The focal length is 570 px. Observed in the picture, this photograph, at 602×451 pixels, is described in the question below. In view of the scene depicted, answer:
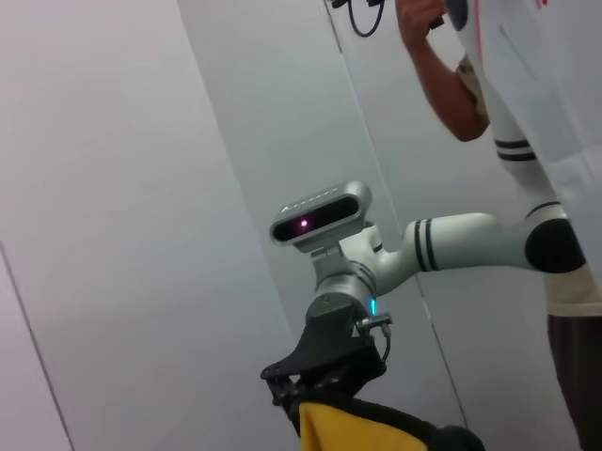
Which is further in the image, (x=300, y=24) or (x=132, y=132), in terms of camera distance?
(x=300, y=24)

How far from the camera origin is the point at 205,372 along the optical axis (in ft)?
3.088

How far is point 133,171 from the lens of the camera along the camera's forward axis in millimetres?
950

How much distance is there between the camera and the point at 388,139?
1451 millimetres

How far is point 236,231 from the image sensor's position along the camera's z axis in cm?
94.7

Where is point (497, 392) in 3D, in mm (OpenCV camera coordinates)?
(482, 393, 1379)

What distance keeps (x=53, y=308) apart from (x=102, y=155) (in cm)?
26.3

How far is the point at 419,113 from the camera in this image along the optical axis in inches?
56.77

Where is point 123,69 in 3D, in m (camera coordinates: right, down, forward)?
(-0.288, -0.267, 0.974)

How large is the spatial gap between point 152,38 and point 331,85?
23.05 inches

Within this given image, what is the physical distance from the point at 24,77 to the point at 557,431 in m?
1.365

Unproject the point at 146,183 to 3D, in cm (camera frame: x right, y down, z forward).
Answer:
(-24.5, -7.4, 94.9)

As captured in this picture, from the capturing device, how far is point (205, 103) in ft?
3.130

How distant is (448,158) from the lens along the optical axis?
1438 mm

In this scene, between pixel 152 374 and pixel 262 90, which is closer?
pixel 152 374

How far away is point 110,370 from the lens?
943mm

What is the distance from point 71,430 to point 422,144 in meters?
1.009

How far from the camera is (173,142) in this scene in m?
0.951

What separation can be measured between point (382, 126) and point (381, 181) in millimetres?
140

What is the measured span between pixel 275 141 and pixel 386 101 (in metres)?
0.297

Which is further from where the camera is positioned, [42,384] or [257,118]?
[257,118]
